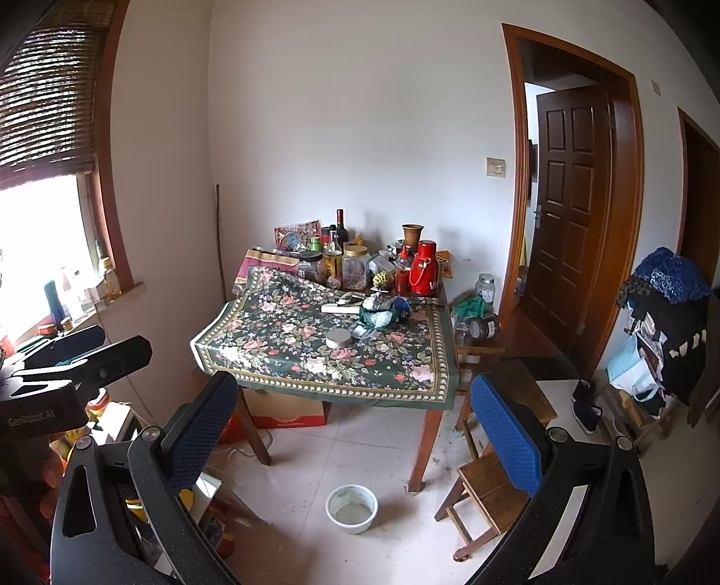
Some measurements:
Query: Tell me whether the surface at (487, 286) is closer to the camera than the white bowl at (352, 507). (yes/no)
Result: no
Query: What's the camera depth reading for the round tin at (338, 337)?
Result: about 0.764 m
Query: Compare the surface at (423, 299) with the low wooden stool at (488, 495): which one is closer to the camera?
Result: the low wooden stool at (488, 495)
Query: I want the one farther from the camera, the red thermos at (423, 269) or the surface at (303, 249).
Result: the surface at (303, 249)
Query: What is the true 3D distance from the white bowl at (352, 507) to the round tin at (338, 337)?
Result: about 0.741 m
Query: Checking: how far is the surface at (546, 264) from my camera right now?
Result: about 1.806 m
